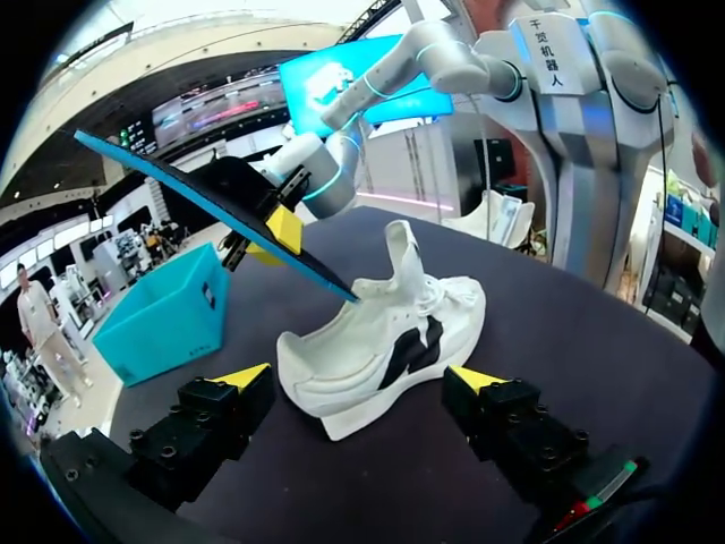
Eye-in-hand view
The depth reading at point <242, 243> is 23.0 centimeters.
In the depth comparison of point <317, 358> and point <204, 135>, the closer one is point <317, 358>.
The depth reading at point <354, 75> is 111.3 centimeters.
